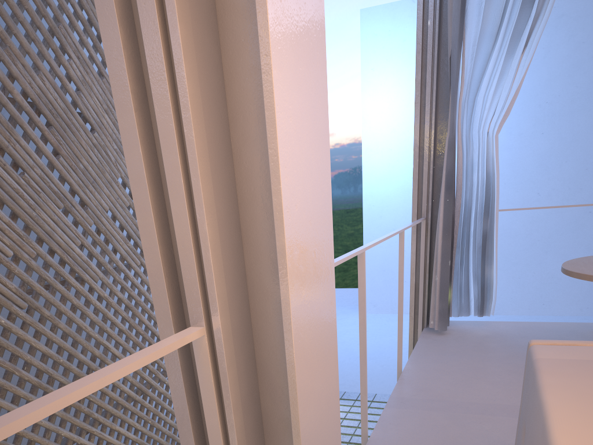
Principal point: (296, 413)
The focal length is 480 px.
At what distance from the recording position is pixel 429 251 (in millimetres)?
2138

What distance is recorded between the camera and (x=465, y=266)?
2090 mm

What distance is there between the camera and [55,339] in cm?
226

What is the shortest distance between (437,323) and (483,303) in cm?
22

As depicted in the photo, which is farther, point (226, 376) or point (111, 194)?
point (111, 194)

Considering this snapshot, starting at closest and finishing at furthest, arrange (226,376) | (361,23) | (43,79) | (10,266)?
1. (226,376)
2. (10,266)
3. (43,79)
4. (361,23)

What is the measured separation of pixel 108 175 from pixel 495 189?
1.97 metres

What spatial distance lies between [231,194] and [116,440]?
8.16ft

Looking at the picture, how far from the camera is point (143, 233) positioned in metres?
0.48

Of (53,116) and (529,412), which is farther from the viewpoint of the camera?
(53,116)

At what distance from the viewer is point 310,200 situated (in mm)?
479

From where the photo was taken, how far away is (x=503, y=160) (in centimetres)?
702

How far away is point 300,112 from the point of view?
0.44 metres

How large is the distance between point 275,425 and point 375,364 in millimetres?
5623

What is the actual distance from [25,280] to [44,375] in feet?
6.05

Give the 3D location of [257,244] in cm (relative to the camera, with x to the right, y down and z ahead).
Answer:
(-4, -18, 51)

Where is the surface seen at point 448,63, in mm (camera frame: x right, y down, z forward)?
(598, -1380, 1875)

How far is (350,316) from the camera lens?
8.63 m

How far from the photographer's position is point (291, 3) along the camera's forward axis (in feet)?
1.31

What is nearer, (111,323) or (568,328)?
(568,328)

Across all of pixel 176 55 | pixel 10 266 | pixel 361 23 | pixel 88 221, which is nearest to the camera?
pixel 176 55

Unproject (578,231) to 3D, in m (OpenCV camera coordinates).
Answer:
(4.18, -2.71, 7.06)

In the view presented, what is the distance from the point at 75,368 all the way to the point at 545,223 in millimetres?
7298
